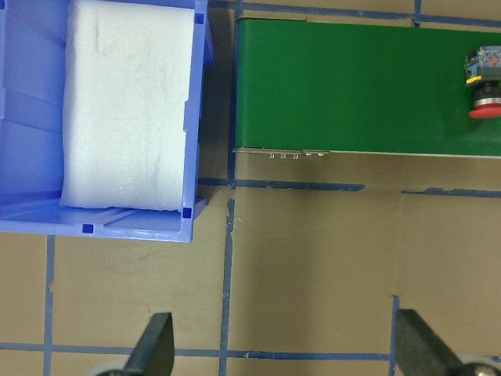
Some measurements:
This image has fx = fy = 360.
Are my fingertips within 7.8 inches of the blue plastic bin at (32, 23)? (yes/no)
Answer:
no
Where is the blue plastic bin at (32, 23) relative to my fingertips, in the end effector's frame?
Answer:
left by 9.8 inches, up by 8.2 inches, forward by 9.8 inches
